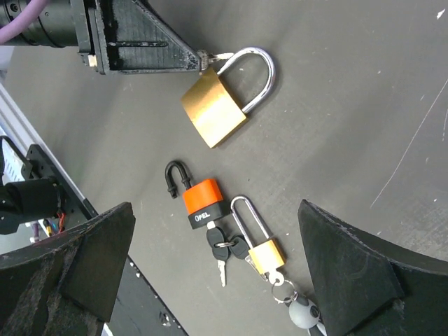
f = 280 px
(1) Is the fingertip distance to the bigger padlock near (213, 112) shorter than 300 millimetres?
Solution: Yes
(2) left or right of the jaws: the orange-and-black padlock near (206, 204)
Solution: Left
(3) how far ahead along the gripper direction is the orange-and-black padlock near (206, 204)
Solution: Around 74 millimetres
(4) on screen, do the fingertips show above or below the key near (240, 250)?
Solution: Above
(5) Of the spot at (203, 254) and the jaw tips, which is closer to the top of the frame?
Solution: The jaw tips
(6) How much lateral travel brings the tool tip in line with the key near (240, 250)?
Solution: Right 21 millimetres
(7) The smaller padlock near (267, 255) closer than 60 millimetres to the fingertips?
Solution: No
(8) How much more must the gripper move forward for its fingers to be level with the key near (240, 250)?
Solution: Around 41 millimetres
